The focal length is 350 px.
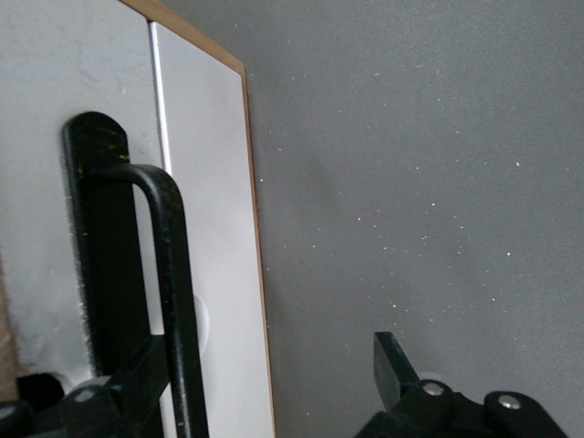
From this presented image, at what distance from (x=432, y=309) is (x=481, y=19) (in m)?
0.203

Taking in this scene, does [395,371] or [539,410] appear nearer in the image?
[539,410]

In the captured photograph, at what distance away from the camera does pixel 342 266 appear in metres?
0.278

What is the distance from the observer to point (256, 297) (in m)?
0.274

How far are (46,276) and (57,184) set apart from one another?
1.20 inches

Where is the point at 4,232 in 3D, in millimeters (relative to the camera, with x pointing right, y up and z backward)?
(-83, -3, -100)

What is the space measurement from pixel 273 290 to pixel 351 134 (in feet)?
0.461

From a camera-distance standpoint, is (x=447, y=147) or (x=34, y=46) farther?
(x=447, y=147)

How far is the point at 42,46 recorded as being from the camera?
0.115m

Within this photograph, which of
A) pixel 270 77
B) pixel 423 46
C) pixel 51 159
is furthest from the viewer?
pixel 270 77

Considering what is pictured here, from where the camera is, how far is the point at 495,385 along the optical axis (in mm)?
257

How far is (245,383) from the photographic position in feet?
0.799

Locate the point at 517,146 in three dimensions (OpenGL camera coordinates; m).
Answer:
(0.150, 0.051, -0.235)

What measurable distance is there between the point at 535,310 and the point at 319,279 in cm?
15.4

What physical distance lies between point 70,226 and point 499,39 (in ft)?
0.882

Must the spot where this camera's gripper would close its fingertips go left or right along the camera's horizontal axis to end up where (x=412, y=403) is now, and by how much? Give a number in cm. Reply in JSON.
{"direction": "right", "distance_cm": 4.3}

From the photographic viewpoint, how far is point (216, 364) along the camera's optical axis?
207 mm

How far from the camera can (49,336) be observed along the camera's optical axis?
0.371 ft

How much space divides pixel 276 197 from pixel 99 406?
0.204 meters

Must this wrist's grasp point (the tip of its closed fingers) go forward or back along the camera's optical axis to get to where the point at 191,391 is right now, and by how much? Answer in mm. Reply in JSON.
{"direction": "back", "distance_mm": 36}

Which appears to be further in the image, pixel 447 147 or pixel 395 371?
pixel 447 147

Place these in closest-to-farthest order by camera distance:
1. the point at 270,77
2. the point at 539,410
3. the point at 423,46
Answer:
1. the point at 539,410
2. the point at 423,46
3. the point at 270,77

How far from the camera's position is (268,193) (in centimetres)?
28.7

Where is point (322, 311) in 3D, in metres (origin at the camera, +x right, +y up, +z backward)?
(0.022, -0.072, -0.287)

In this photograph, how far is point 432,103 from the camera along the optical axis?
9.72 inches

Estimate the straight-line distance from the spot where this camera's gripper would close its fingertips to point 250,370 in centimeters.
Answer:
10.4

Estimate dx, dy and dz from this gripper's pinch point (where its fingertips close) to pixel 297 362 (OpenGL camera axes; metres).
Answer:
(0.012, -0.056, -0.134)
